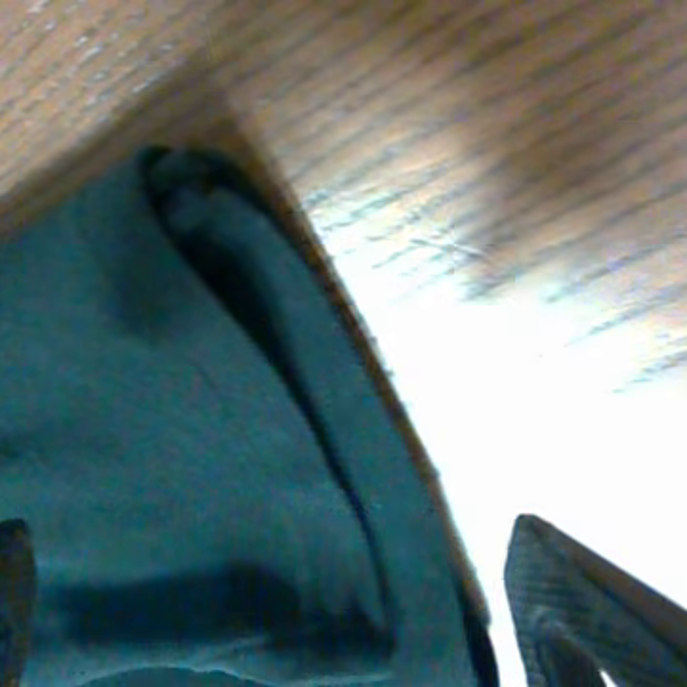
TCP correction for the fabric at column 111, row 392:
left: 0.034 m / up: 0.003 m
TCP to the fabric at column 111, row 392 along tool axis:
0.049 m
